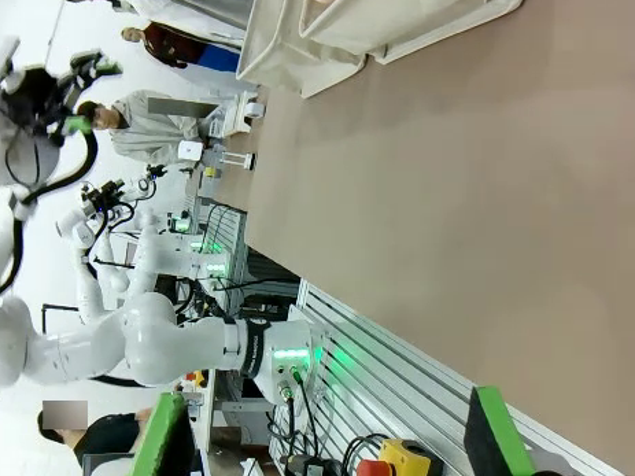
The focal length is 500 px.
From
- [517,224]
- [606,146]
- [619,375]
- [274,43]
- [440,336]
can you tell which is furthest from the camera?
[274,43]

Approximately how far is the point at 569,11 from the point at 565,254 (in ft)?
0.625

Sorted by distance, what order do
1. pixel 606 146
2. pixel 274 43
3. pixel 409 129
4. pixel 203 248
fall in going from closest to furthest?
1. pixel 606 146
2. pixel 409 129
3. pixel 274 43
4. pixel 203 248

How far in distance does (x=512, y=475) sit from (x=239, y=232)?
2049 millimetres

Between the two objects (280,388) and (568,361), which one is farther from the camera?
(280,388)

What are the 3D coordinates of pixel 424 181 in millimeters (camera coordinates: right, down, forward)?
(107, -57, 492)

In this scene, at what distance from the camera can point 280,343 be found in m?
1.026

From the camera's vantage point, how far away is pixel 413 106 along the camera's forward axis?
536 mm

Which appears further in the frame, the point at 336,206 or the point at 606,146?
the point at 336,206

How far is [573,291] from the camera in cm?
30.0

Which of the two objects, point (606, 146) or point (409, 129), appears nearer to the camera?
point (606, 146)

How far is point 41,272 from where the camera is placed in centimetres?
456.2

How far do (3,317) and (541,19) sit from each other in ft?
2.951

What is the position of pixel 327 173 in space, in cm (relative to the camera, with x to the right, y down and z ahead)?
(1.4, -9.6, 74.2)

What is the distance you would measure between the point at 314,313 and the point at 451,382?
493 mm

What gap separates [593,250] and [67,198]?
509.3cm

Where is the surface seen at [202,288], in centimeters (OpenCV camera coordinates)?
(-50.6, 21.8, 214.8)

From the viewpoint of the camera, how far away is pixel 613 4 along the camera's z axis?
28.5 cm

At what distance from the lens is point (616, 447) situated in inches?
9.50

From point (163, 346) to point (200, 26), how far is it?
1413mm

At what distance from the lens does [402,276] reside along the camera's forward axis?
503 mm

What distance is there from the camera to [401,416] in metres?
0.711

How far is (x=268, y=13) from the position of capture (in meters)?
0.870
